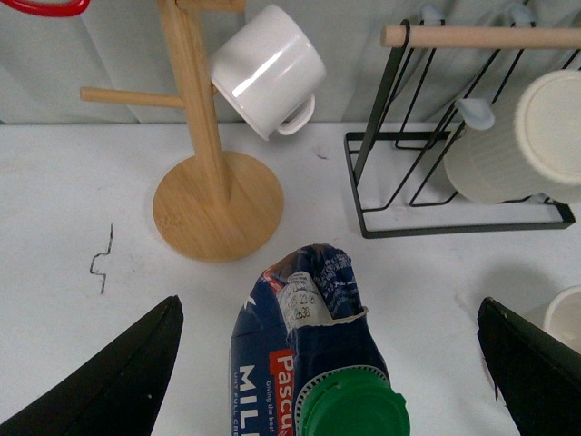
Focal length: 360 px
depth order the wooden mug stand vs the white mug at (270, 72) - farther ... wooden mug stand
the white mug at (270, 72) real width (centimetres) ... 6.7
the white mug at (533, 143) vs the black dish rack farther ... black dish rack
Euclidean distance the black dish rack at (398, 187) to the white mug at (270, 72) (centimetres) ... 16.2
